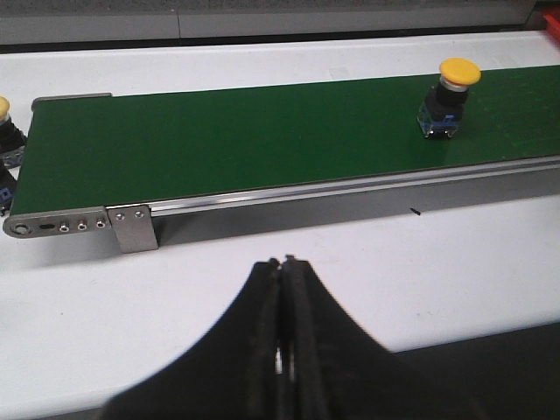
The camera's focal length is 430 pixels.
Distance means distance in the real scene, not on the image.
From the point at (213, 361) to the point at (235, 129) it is 38.1 centimeters.
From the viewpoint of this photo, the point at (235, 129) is 43.8 centimeters away.
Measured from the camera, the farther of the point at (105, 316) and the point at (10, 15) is the point at (10, 15).
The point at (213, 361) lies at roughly 6.9 centimeters from the camera.
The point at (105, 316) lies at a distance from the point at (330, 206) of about 24.5 centimeters.
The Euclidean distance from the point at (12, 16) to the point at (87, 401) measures 50.4 centimeters.
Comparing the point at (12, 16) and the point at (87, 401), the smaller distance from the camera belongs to the point at (87, 401).
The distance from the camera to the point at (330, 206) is 47.0 centimeters.
